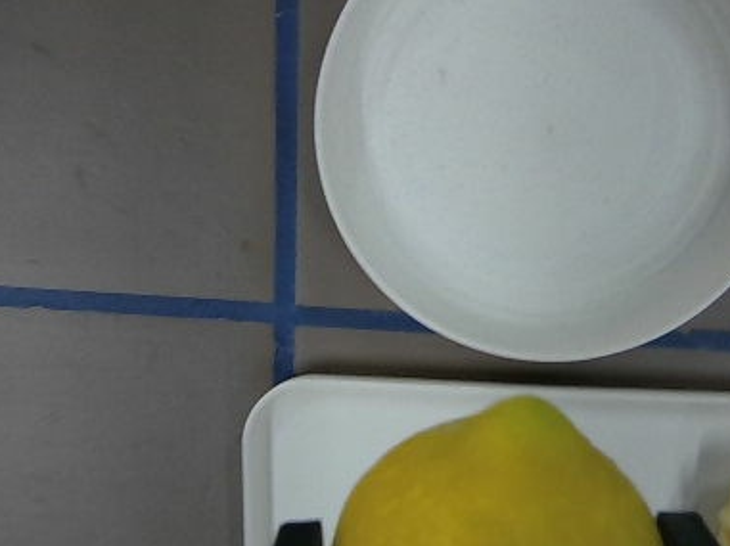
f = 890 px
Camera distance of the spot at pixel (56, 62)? The spot at pixel (56, 62) sits about 39.7 centimetres away.
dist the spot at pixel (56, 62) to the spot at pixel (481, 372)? Somewhere around 23.7 centimetres.
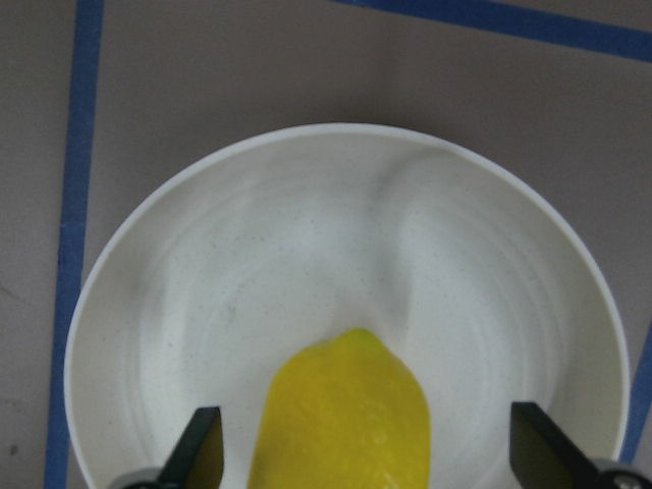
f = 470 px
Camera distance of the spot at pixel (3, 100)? The spot at pixel (3, 100) sits about 17.7 centimetres away.
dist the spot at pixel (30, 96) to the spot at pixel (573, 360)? Somewhere around 22.6 centimetres.
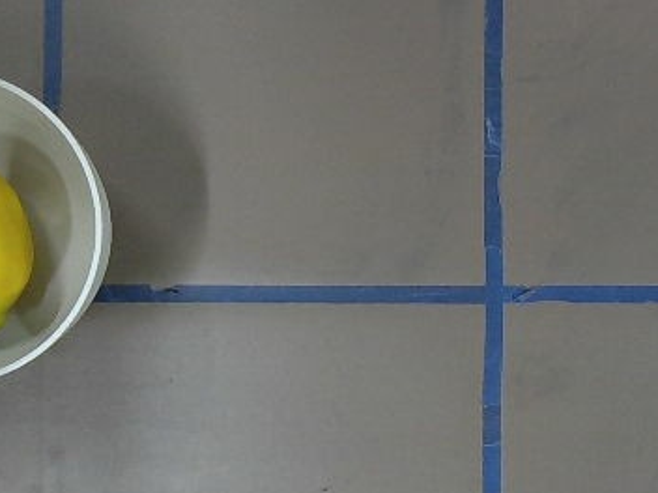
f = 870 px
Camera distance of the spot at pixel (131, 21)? The spot at pixel (131, 21) sits about 49.6 centimetres away.
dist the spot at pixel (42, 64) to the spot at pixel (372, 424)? Somewhere around 27.0 centimetres.
